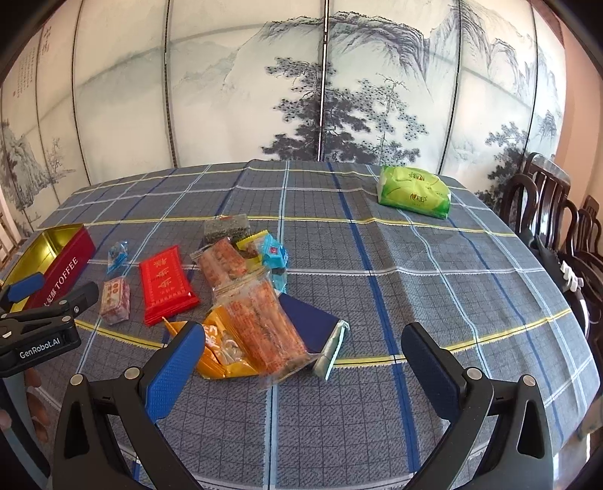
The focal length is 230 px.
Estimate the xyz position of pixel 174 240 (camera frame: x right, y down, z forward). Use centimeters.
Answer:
(-18.4, -2.1, 29.7)

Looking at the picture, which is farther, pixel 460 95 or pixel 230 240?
pixel 460 95

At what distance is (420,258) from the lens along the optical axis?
0.28 meters

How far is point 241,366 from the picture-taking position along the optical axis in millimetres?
154

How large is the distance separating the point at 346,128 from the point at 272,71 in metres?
0.29

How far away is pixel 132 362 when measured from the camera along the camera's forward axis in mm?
156

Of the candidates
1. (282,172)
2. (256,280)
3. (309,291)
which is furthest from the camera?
(282,172)

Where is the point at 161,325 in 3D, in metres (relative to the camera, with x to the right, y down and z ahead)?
(-0.140, 0.070, 0.192)

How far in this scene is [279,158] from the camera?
0.70 meters

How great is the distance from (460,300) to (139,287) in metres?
0.39

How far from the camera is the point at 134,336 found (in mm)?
179

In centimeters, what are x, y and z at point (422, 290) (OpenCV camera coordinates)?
(13.9, 4.1, 24.2)

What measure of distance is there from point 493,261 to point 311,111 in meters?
0.61

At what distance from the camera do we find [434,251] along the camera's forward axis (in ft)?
0.97

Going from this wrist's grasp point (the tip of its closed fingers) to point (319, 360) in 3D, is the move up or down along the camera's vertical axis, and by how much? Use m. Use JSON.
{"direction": "down", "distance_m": 0.044}

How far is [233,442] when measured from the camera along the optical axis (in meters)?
0.12

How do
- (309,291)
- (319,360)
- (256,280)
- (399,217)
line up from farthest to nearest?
(399,217)
(309,291)
(256,280)
(319,360)

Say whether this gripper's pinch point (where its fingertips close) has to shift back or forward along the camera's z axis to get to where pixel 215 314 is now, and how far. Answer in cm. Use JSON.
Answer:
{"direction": "forward", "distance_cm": 5.1}

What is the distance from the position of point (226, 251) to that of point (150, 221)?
211 mm

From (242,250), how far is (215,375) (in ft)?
0.54

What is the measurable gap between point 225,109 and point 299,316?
2.205ft

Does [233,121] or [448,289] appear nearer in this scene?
[448,289]

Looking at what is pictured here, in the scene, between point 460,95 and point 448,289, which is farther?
point 460,95

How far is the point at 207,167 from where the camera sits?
1.754ft

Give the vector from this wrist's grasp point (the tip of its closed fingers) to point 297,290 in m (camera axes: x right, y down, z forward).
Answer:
(-0.006, 0.000, 0.110)

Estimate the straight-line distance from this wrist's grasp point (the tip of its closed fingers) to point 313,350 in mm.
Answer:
56

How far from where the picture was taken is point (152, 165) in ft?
2.21
